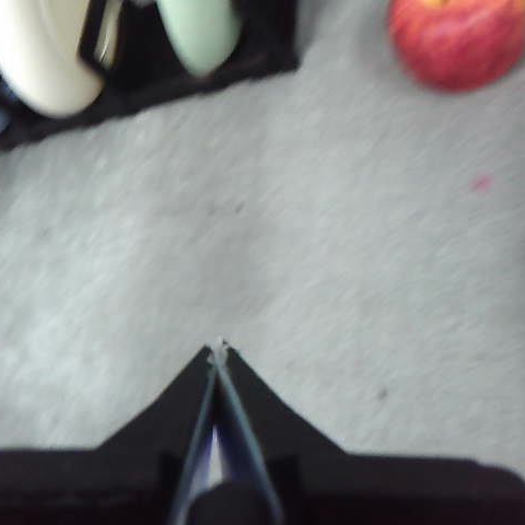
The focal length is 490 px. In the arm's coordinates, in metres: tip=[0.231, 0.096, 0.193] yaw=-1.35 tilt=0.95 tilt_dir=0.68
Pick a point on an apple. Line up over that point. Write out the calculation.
Apple: pixel (456, 44)
Going straight down, the gripper lands at: (400, 446)
Offset right in the image ≈ 0.071 m
Offset up in the image ≈ 0.190 m
Image right, in the arm's axes = (cos(yaw), sin(yaw)) = (cos(-1.35), sin(-1.35)) = (0.219, -0.976)
Image up, in the arm's axes = (-sin(yaw), cos(yaw)) = (0.976, 0.219)
Move = offset right × image right + offset up × image up = 0.071 × (0.219, -0.976) + 0.190 × (0.976, 0.219) = (0.201, -0.028) m
Target = tip + move = (0.231, 0.096) + (0.201, -0.028) = (0.432, 0.068) m
Length of the move = √(0.201² + (-0.028)²) = 0.203 m
Already lined up (within 0.02 m)? 0.203 ≥ 0.02, so no
